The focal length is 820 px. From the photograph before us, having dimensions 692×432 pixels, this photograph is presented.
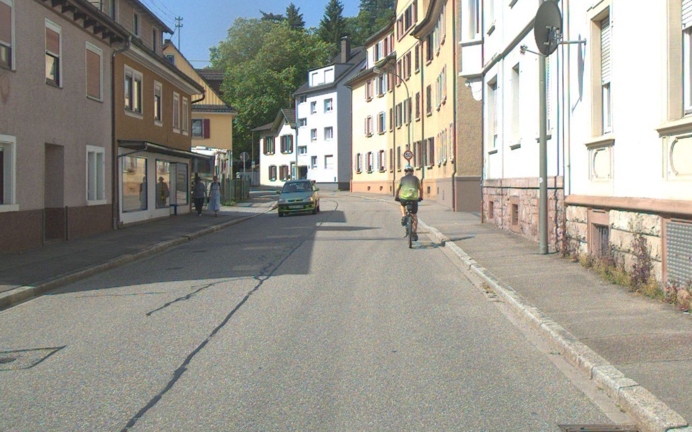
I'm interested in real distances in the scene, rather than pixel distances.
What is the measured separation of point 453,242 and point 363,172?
171ft

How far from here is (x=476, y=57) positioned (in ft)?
81.3

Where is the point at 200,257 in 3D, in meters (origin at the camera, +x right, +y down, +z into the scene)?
(-3.00, 0.82, 17.04)

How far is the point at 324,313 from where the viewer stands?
30.7 feet

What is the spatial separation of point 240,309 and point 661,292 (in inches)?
191

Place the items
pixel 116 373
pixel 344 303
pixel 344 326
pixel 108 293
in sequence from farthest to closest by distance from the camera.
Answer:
1. pixel 108 293
2. pixel 344 303
3. pixel 344 326
4. pixel 116 373

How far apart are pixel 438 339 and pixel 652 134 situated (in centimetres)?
389

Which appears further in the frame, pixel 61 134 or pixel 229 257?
pixel 61 134

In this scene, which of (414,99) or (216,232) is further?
(414,99)

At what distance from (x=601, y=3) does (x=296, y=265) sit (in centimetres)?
654

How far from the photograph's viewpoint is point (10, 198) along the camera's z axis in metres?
16.9

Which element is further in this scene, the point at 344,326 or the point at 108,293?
the point at 108,293

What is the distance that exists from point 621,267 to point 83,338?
6.65m

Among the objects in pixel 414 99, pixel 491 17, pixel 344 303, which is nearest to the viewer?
pixel 344 303

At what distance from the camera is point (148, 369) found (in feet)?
22.2

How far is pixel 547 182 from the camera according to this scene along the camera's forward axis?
48.0 feet

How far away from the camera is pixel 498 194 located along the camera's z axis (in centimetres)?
2166

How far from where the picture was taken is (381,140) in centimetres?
6410

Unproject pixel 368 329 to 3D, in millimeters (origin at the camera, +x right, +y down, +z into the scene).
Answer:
(229, 1103, 8411)

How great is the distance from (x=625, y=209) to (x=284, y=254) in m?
7.54

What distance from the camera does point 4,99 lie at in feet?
53.4

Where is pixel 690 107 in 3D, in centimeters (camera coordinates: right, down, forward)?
(378, -113, 875)

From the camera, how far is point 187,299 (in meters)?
10.9
